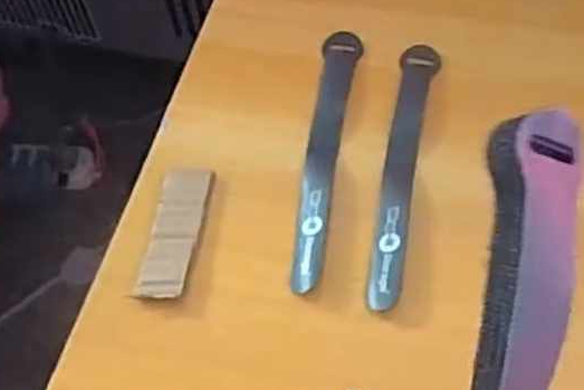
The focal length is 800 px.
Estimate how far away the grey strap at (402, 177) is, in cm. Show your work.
Edges: (422, 43), (375, 312)
Real span ≈ 17.0 cm
Span in pixels = √((422 - 375)² + (312 - 43)²) = 273 px
Distance from the camera = focal length · real span / span in pixels = 800 · 17.0 / 273 = 49.8 cm
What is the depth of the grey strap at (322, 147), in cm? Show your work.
Edges: (346, 31), (303, 294)
Real span ≈ 16.7 cm
Span in pixels = √((346 - 303)² + (294 - 31)²) = 266 px
Distance from the camera = focal length · real span / span in pixels = 800 · 16.7 / 266 = 50.2 cm
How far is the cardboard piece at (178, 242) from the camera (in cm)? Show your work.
Edges: (193, 168), (155, 299)
Real span ≈ 7.8 cm
Span in pixels = √((193 - 155)² + (299 - 168)²) = 136 px
Distance from the camera = focal length · real span / span in pixels = 800 · 7.8 / 136 = 45.9 cm
